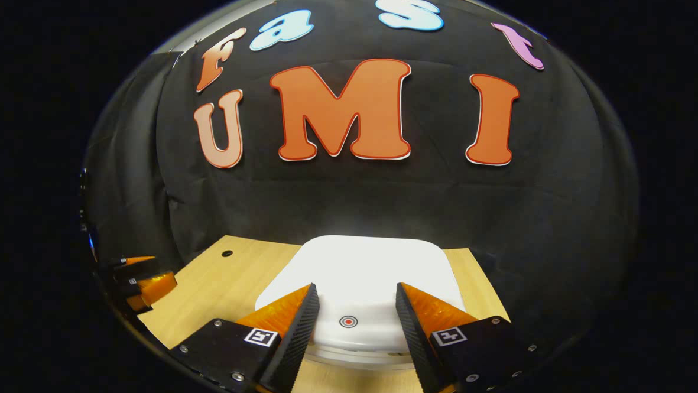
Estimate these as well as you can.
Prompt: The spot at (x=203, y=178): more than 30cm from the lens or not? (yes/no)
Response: yes

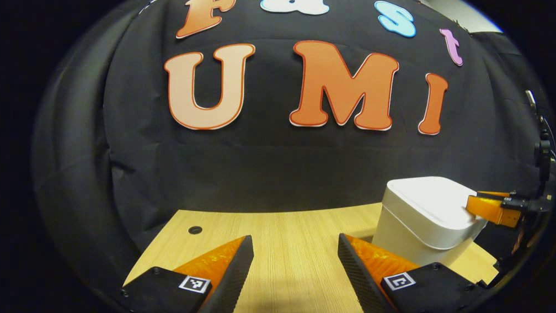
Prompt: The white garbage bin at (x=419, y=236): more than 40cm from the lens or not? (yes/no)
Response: no

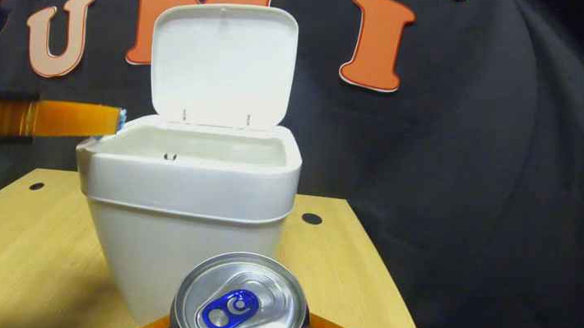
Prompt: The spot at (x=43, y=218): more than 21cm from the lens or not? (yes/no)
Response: yes

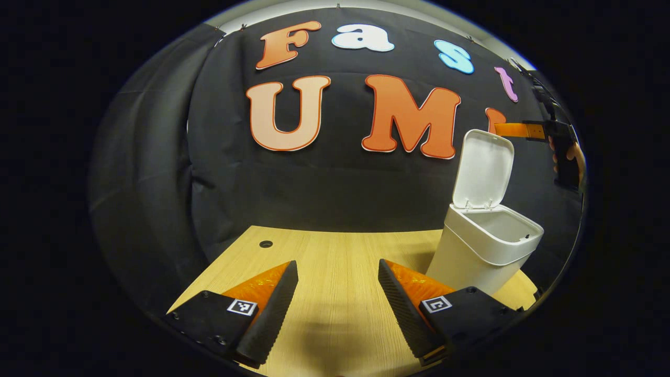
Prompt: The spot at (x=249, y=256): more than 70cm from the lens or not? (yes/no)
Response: no

